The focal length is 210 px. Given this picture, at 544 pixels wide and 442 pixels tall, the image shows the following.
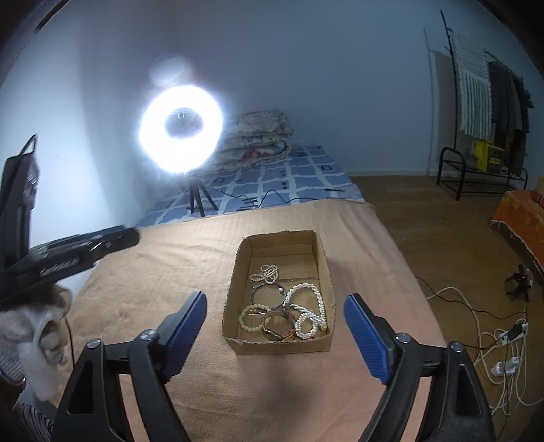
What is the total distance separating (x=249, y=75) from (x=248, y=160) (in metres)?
0.78

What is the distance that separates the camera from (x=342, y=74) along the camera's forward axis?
1.22 metres

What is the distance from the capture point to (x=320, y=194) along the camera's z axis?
77.8 cm

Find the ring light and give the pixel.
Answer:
(182, 129)

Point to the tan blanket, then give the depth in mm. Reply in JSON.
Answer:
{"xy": [152, 271], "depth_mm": 522}

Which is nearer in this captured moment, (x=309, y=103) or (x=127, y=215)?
(x=127, y=215)

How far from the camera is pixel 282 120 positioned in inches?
41.99

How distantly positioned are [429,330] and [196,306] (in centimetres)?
39.6

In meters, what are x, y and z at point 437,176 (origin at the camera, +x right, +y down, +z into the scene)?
(1.693, -0.618, 1.605)

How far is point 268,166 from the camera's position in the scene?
1.20 meters

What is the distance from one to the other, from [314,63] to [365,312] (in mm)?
1773

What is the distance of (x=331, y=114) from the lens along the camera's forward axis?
143.1 cm

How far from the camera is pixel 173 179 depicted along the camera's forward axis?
47.93 inches

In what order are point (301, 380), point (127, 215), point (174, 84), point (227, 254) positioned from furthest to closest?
point (174, 84) > point (127, 215) > point (227, 254) > point (301, 380)

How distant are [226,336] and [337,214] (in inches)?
18.94

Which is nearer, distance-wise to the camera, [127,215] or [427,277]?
[427,277]

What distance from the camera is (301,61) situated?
1.17 meters

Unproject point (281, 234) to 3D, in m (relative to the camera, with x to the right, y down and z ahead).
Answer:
(0.018, -0.004, 0.480)

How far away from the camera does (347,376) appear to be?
253 millimetres
